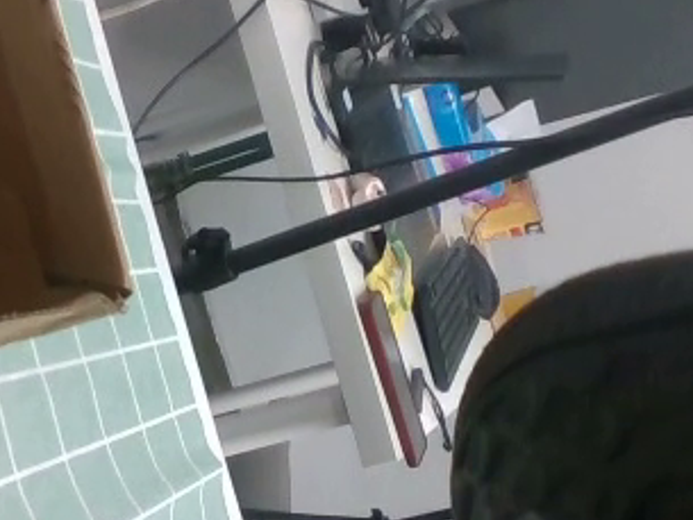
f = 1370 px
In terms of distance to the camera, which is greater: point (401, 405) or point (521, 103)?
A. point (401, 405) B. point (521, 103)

B.

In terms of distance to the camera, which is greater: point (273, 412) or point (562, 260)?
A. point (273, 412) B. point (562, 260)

B.

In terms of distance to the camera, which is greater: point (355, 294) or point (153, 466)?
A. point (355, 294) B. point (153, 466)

A.

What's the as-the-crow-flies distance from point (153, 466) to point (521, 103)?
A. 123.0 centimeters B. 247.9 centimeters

A.

